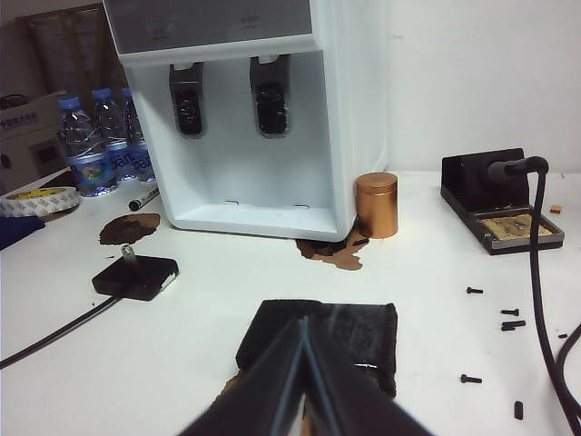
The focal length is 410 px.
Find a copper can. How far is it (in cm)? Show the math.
Pixel: (376, 186)
Endpoints: (376, 173), (376, 237)
Span in the image = 237 − 173 = 64 px
Physical span ≈ 7.4 cm
Depth = focal length × physical span ÷ span in the image = 410 × 7.4 ÷ 64 = 47.4 cm
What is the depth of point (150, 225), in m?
0.576
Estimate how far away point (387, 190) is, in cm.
45.2
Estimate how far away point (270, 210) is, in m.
0.518
